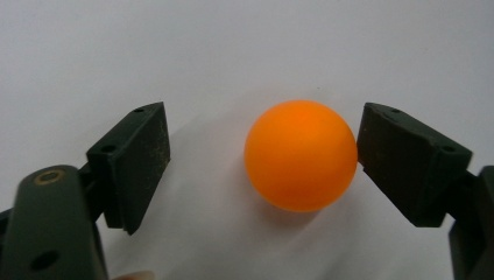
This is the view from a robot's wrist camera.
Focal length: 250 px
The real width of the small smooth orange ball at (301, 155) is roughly 3.8 cm.
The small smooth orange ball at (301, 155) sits 7.7 cm from the camera.
